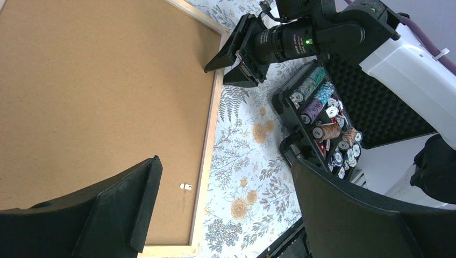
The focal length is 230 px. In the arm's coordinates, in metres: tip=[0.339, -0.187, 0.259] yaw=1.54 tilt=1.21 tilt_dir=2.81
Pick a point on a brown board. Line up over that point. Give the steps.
Brown board: at (106, 84)
Where the gripper would land: (124, 174)
Error right in the picture ≈ -0.038 m
Error up in the picture ≈ 0.130 m
Picture right, in the arm's axes = (cos(yaw), sin(yaw)) = (cos(1.54), sin(1.54)) = (0.031, 1.000)
Picture up, in the arm's axes = (-sin(yaw), cos(yaw)) = (-1.000, 0.031)
Move = error right · picture right + error up · picture up = -0.038 · (0.031, 1.000) + 0.130 · (-1.000, 0.031) = (-0.131, -0.034) m
Goal = tip + move = (0.339, -0.187) + (-0.131, -0.034) = (0.208, -0.221) m
Length of the move = √((-0.131)² + (-0.034)²) = 0.135 m
Lined up to begin with (within 0.02 m)? 0.135 ≥ 0.02, so no
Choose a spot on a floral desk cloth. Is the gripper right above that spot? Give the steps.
Floral desk cloth: at (252, 210)
Where the gripper would land: (124, 174)
Error right in the picture ≈ 0.261 m
Error up in the picture ≈ -0.066 m
Picture right, in the arm's axes = (cos(yaw), sin(yaw)) = (cos(1.54), sin(1.54)) = (0.031, 1.000)
Picture up, in the arm's axes = (-sin(yaw), cos(yaw)) = (-1.000, 0.031)
Move = error right · picture right + error up · picture up = 0.261 · (0.031, 1.000) + (-0.066) · (-1.000, 0.031) = (0.074, 0.259) m
Goal = tip + move = (0.339, -0.187) + (0.074, 0.259) = (0.413, 0.072) m
Length of the move = √(0.074² + 0.259²) = 0.269 m
Lined up (within 0.02 m)? 0.269 ≥ 0.02, so no
